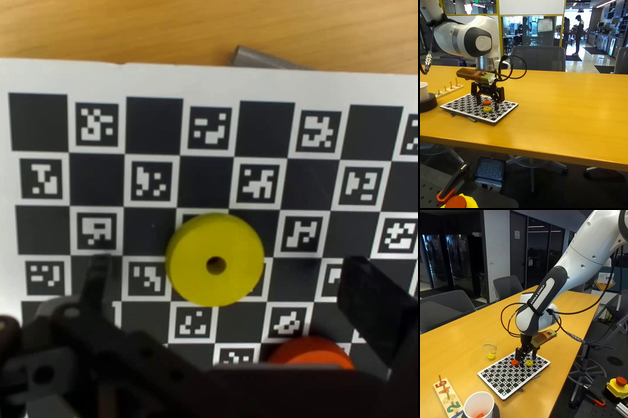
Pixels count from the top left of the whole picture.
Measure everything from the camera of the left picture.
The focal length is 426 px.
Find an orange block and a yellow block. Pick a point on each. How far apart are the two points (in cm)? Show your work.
Orange block: at (310, 351), depth: about 17.2 cm
Yellow block: at (197, 261), depth: about 15.7 cm
Difference across the image: about 6.1 cm
Depth difference = 17.2 - 15.7 = 1.5 cm
Distance = sqrt(difference across the image^2 + depth difference^2) = sqrt(6.1^2 + 1.5^2) = 6.3 cm
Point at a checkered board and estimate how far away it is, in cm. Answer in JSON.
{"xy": [98, 78], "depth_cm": 14.5}
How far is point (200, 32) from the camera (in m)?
0.16
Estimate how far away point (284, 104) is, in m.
0.15
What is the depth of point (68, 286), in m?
0.17
